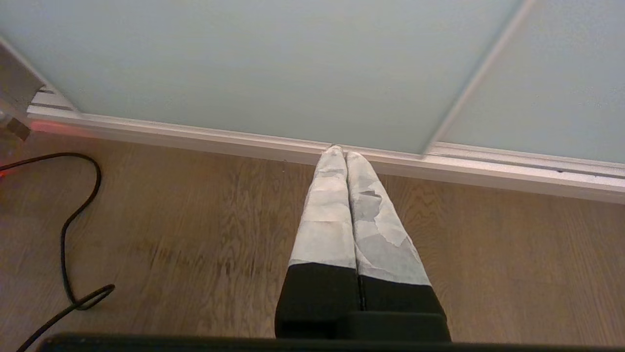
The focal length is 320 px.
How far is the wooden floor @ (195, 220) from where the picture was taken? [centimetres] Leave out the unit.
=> 71.1
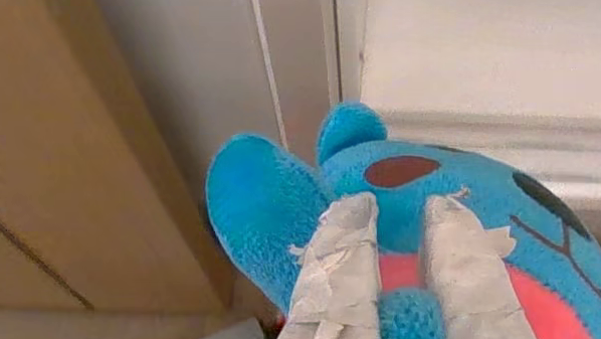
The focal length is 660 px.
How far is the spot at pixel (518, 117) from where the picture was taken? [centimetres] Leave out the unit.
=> 75.3
